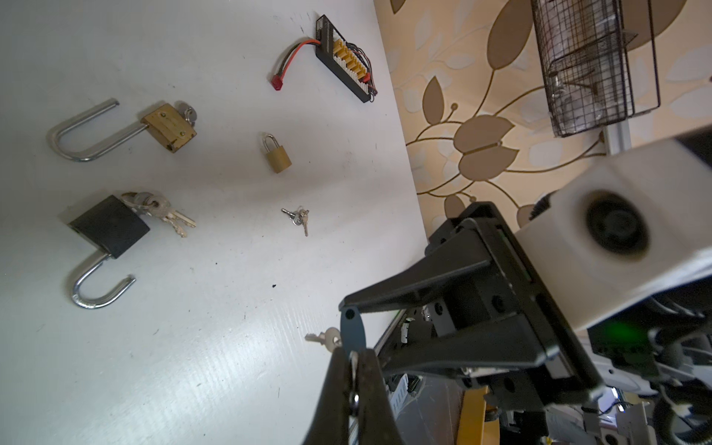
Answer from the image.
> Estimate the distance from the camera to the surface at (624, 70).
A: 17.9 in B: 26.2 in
A: 17.9 in
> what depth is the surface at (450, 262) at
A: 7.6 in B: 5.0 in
B: 5.0 in
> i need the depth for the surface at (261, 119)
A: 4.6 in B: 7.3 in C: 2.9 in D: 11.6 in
D: 11.6 in
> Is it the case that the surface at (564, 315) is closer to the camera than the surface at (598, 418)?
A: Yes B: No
A: Yes
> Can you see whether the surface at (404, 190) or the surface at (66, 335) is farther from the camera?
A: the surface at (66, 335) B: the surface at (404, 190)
B: the surface at (404, 190)
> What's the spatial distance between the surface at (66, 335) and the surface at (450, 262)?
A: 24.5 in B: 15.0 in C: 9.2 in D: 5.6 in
C: 9.2 in
